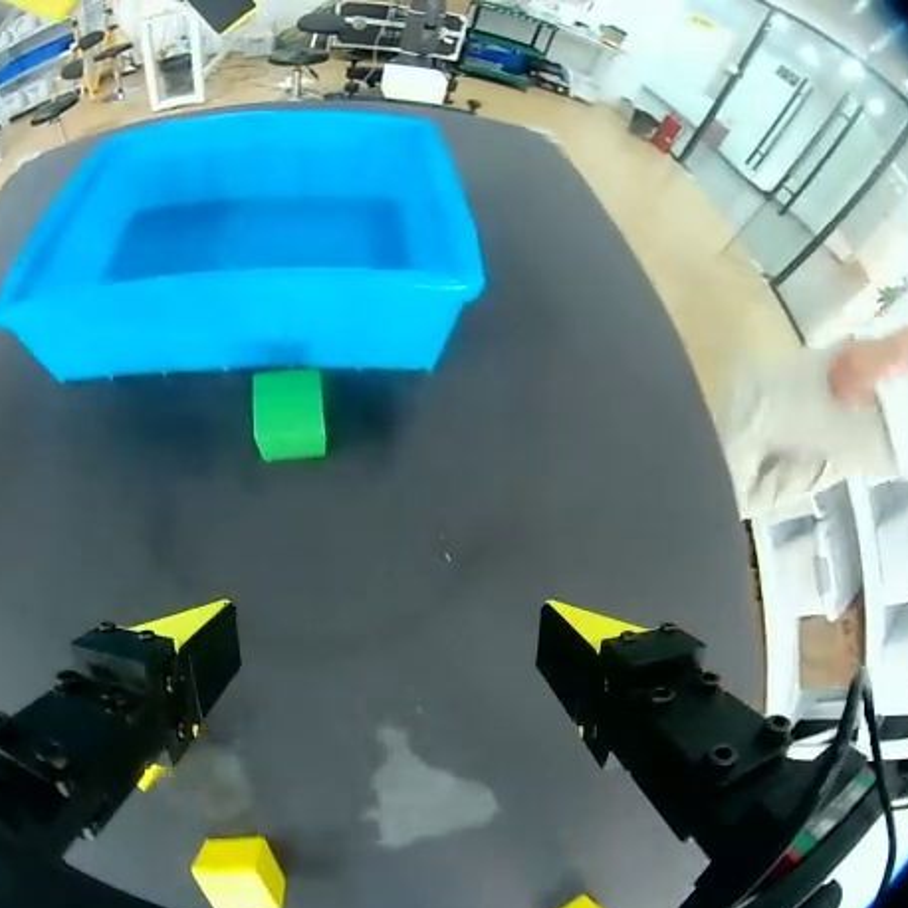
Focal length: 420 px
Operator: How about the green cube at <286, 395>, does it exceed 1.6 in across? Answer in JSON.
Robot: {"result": false}
